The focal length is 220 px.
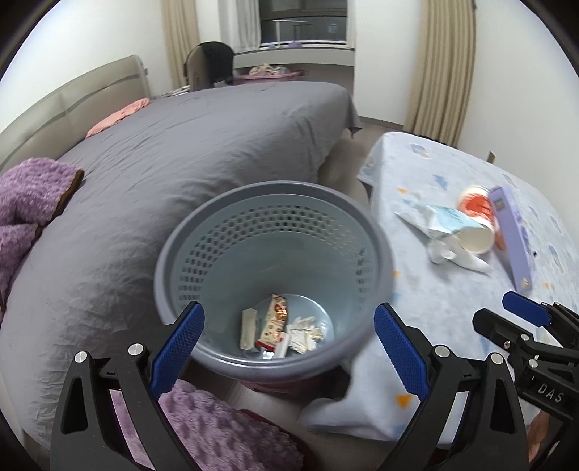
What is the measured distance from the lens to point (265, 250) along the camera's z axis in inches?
15.53

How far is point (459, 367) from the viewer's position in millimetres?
54

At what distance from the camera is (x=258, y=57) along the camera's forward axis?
1.834 meters

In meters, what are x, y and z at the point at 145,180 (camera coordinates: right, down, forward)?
(-0.272, -0.117, 0.342)

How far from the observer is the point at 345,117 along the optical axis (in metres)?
1.079

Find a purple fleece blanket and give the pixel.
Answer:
(25, 202)

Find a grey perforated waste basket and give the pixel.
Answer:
(376, 231)

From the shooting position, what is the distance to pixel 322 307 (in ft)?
1.465

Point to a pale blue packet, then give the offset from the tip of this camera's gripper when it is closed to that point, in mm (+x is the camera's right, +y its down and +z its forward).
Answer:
[439,219], offset (161, -60, 70)

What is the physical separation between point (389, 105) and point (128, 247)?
2.223m

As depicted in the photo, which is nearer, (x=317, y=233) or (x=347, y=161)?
(x=317, y=233)

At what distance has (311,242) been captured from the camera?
372 mm

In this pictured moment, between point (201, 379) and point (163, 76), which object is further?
point (163, 76)

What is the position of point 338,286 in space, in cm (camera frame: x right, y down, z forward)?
(8.3, 7.6, 37.1)

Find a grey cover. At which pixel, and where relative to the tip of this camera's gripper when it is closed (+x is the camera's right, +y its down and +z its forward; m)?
(202, 145), offset (-0.193, -0.248, 0.299)

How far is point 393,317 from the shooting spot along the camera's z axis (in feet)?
0.304

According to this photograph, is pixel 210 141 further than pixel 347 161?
No

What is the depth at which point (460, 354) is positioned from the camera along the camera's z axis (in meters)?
0.153

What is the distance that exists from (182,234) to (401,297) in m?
0.272

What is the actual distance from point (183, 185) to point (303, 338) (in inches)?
13.58

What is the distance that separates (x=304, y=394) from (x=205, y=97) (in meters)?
1.429

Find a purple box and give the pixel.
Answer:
(511, 231)
